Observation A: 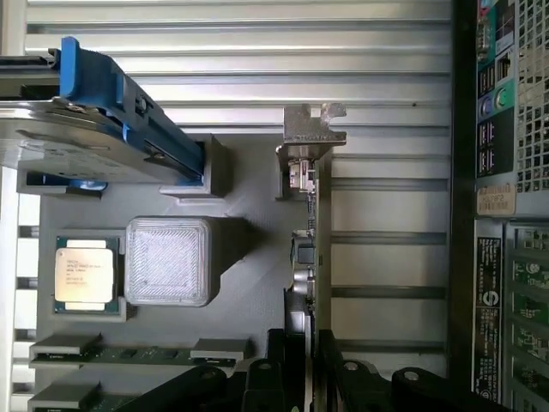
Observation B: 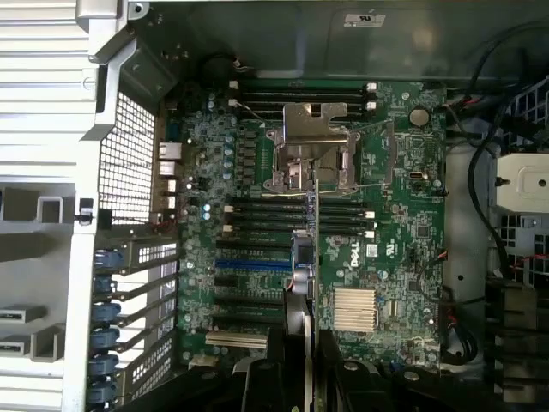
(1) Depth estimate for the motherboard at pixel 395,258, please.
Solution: The motherboard at pixel 395,258 has a depth from the camera of 35.8 cm.
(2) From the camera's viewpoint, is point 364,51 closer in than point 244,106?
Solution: yes
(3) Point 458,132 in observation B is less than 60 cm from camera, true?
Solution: yes
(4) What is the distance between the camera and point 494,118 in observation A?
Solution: The range from the camera to point 494,118 in observation A is 19.9 cm.
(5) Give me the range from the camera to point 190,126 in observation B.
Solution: Point 190,126 in observation B sits 38.2 cm from the camera.
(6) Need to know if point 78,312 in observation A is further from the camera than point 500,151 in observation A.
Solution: yes
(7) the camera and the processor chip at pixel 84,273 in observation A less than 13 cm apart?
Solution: no
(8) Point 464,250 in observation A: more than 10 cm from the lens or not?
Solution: yes
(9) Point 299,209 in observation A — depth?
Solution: The camera is separated from point 299,209 in observation A by 23.7 cm.
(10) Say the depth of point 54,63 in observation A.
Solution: The estimated depth of point 54,63 in observation A from the camera is 9.0 cm.
